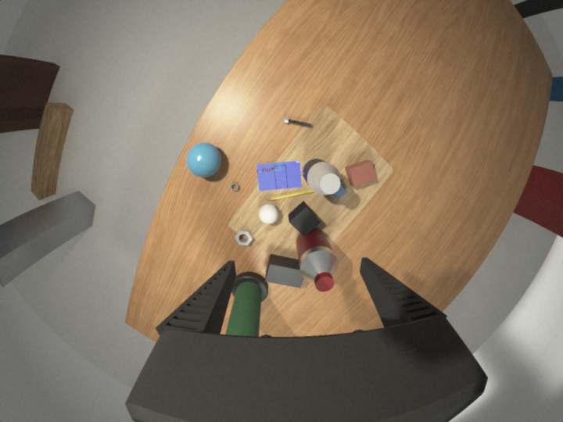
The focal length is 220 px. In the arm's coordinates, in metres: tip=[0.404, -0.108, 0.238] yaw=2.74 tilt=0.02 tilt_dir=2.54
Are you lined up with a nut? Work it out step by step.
Nut: at (231, 186)
Going straight down, the gripper lands at: (285, 184)
Offset right in the picture ~ -0.108 m
Offset up in the picture ~ 0.000 m
Picture right, in the arm's axes = (cos(yaw), sin(yaw)) = (cos(2.74), sin(2.74)) = (-0.920, 0.391)
Picture up, in the arm's axes = (-sin(yaw), cos(yaw)) = (-0.391, -0.920)
Move = offset right * picture right + offset up * picture up = -0.108 * (-0.920, 0.391) + 0.000 * (-0.391, -0.920) = (0.099, -0.042) m
Goal = tip + move = (0.404, -0.108) + (0.099, -0.042) = (0.503, -0.150) m
Length of the move = sqrt(0.099**2 + (-0.042)**2) = 0.108 m
Lined up (within 0.02 m)? 0.108 >= 0.02, so no
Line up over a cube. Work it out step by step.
Cube: at (303, 219)
Going straight down, the gripper lands at: (285, 184)
Offset right in the picture ~ 0.034 m
Offset up in the picture ~ -0.059 m
Picture right, in the arm's axes = (cos(yaw), sin(yaw)) = (cos(2.74), sin(2.74)) = (-0.920, 0.391)
Picture up, in the arm's axes = (-sin(yaw), cos(yaw)) = (-0.391, -0.920)
Move = offset right * picture right + offset up * picture up = 0.034 * (-0.920, 0.391) + (-0.059) * (-0.391, -0.920) = (-0.008, 0.068) m
Goal = tip + move = (0.404, -0.108) + (-0.008, 0.068) = (0.396, -0.040) m
Length of the move = sqrt((-0.008)**2 + 0.068**2) = 0.068 m
Lined up before the move (within 0.02 m)? 0.068 >= 0.02, so no
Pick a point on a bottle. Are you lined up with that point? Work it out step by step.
Bottle: at (321, 176)
Going straight down, the gripper lands at: (285, 184)
Offset right in the picture ~ 0.048 m
Offset up in the picture ~ 0.037 m
Picture right, in the arm's axes = (cos(yaw), sin(yaw)) = (cos(2.74), sin(2.74)) = (-0.920, 0.391)
Picture up, in the arm's axes = (-sin(yaw), cos(yaw)) = (-0.391, -0.920)
Move = offset right * picture right + offset up * picture up = 0.048 * (-0.920, 0.391) + 0.037 * (-0.391, -0.920) = (-0.059, -0.015) m
Goal = tip + move = (0.404, -0.108) + (-0.059, -0.015) = (0.345, -0.123) m
Length of the move = sqrt((-0.059)**2 + (-0.015)**2) = 0.061 m
Lined up (within 0.02 m)? 0.061 >= 0.02, so no
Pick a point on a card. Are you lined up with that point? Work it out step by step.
Card: at (279, 175)
Going straight down, the gripper lands at: (285, 184)
Offset right in the picture ~ -0.011 m
Offset up in the picture ~ 0.019 m
Picture right, in the arm's axes = (cos(yaw), sin(yaw)) = (cos(2.74), sin(2.74)) = (-0.920, 0.391)
Picture up, in the arm's axes = (-sin(yaw), cos(yaw)) = (-0.391, -0.920)
Move = offset right * picture right + offset up * picture up = -0.011 * (-0.920, 0.391) + 0.019 * (-0.391, -0.920) = (0.003, -0.022) m
Goal = tip + move = (0.404, -0.108) + (0.003, -0.022) = (0.407, -0.130) m
Length of the move = sqrt(0.003**2 + (-0.022)**2) = 0.022 m
Lined up (within 0.02 m)? 0.022 >= 0.02, so no
